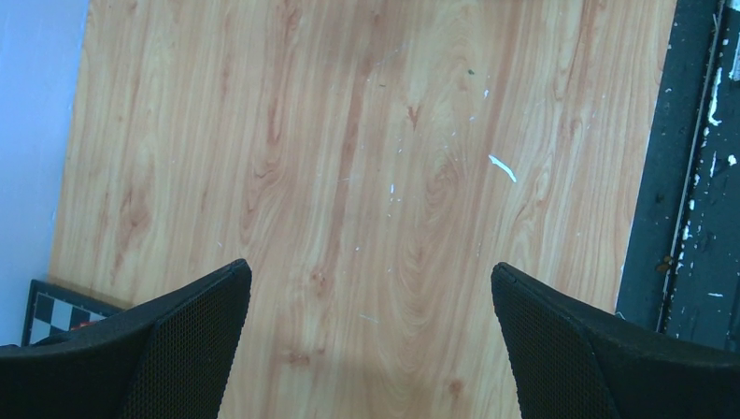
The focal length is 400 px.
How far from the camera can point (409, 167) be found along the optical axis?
0.398 m

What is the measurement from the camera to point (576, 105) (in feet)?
1.145

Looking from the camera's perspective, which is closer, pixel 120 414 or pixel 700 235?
pixel 120 414

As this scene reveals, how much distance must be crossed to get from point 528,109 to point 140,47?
1.614ft

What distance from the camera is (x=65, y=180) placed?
1.868ft

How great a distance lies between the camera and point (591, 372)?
0.081 meters

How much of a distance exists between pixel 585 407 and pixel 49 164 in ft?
2.272

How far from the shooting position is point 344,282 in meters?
0.416

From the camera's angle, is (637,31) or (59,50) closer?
(637,31)

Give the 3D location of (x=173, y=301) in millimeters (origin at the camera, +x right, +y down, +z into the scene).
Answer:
(-49, 23, 100)

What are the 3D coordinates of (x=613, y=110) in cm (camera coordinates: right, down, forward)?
(20.6, -8.3, 33.9)

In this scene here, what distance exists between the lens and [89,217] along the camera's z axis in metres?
0.549

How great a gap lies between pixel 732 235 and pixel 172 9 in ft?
2.080

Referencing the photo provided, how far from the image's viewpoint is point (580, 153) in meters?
0.346

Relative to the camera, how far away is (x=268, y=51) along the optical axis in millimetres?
461

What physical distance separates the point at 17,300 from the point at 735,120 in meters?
0.828

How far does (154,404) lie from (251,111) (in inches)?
16.55

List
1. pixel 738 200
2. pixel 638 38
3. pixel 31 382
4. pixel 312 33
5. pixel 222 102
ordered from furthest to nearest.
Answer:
pixel 222 102 > pixel 312 33 > pixel 638 38 > pixel 738 200 > pixel 31 382

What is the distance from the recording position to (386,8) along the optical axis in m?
0.414

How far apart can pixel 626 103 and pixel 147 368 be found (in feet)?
1.260

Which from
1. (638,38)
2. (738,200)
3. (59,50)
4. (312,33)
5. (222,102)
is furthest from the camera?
(59,50)

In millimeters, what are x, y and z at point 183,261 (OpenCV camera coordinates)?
(-227, 63, 490)
